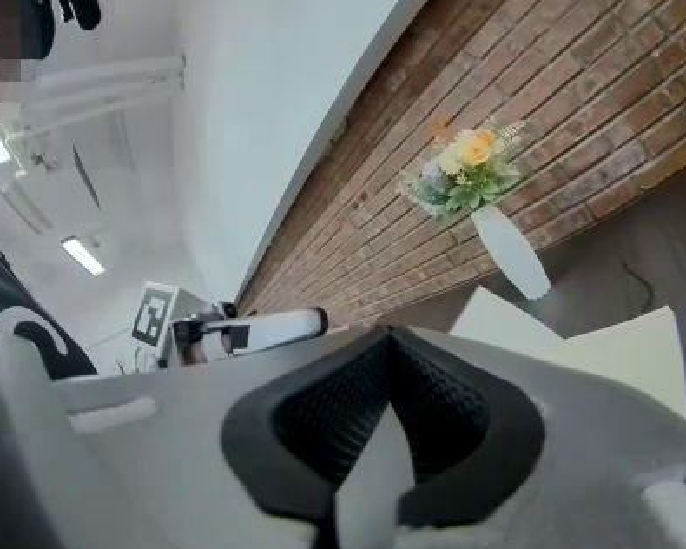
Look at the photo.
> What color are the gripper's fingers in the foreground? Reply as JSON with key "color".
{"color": "black"}
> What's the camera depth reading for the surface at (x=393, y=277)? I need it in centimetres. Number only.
103.6
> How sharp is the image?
The image is somewhat soft and blurry, with little fine detail.
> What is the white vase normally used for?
Holding flowers
